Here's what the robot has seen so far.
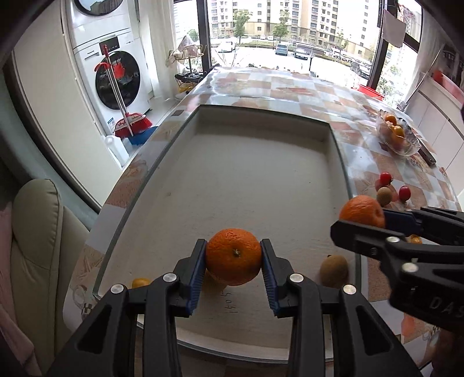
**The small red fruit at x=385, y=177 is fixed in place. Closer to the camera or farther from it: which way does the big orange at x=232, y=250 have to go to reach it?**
farther

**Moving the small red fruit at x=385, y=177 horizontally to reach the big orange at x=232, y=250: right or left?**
left

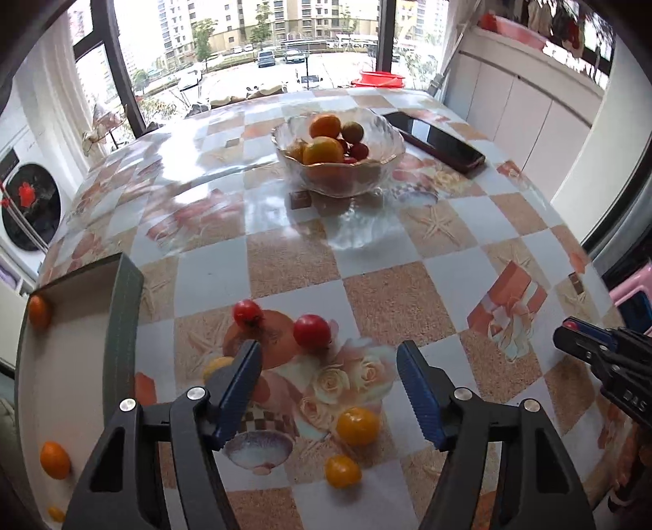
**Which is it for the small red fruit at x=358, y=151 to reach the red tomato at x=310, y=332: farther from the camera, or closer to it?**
closer

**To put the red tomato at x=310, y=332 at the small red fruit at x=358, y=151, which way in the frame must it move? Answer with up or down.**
up

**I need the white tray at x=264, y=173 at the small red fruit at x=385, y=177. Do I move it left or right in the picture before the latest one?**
right

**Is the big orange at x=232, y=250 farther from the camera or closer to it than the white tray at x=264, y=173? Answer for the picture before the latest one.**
closer

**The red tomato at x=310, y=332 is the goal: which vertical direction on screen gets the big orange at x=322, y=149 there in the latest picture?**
down

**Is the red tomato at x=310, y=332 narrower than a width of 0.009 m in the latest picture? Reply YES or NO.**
NO

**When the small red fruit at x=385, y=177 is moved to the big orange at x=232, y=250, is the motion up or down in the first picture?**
down

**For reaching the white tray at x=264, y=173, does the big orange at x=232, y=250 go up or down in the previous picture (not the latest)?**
up

